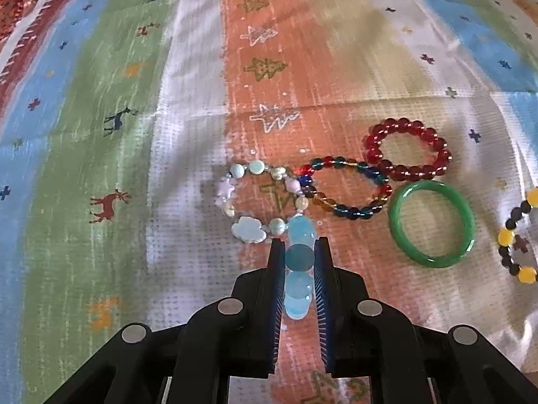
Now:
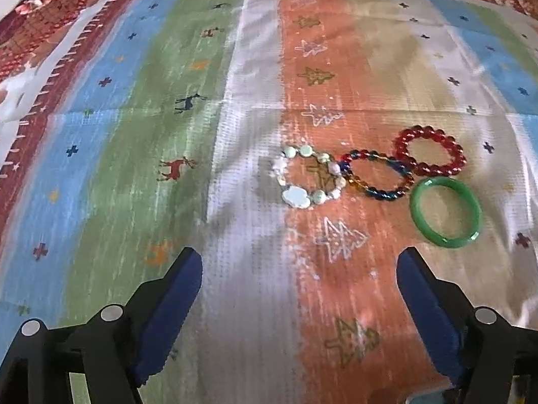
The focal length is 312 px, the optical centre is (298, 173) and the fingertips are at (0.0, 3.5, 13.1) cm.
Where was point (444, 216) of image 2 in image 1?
[431, 229]
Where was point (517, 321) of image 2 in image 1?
[520, 341]
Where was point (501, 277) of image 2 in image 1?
[501, 293]
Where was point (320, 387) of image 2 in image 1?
out of view
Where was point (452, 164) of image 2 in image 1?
[435, 162]
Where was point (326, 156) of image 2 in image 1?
[282, 171]
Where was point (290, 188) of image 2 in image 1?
[240, 220]
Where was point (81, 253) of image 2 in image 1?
[27, 317]
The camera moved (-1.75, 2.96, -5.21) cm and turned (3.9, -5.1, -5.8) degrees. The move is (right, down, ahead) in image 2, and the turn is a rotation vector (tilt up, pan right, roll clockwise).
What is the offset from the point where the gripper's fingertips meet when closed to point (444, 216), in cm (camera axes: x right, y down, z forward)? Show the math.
In image 1: (431, 229)
Lens distortion: large, but it mostly cancels out here
With the camera's turn undone = (431, 229) rotated by (-3.9, 5.1, 5.8) degrees = (460, 270)
Shift in y = 270 - 216 = 54 px
Pixels from centre = 270 - 173 = 97 px
Depth = (focal length * move down - pixels from centre * move ahead) / shift = (312 * 2.96 - 97 * (-5.21)) / 54 = (923.52 - (-505.37)) / 54 = 1428.89 / 54 = 26.5 cm
Right of the camera ≈ 13.5 cm
Down from the camera ≈ 4.0 cm
From the fingertips = (right, down, depth) - fingertips = (13.5, 4.0, 26.5) - (0.0, 3.5, 13.1) = (13.5, 0.5, 13.4) cm
Between the fingers? no
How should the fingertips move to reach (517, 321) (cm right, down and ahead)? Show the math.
In image 1: (520, 341)
Lens distortion: too large to triangulate
Depth ≈ 19.5 cm
Right of the camera ≈ 18.7 cm
Down from the camera ≈ 12.6 cm
From the fingertips = (right, down, depth) - fingertips = (18.7, 12.6, 19.5) - (0.0, 3.5, 13.1) = (18.7, 9.1, 6.4) cm
Between the fingers? no
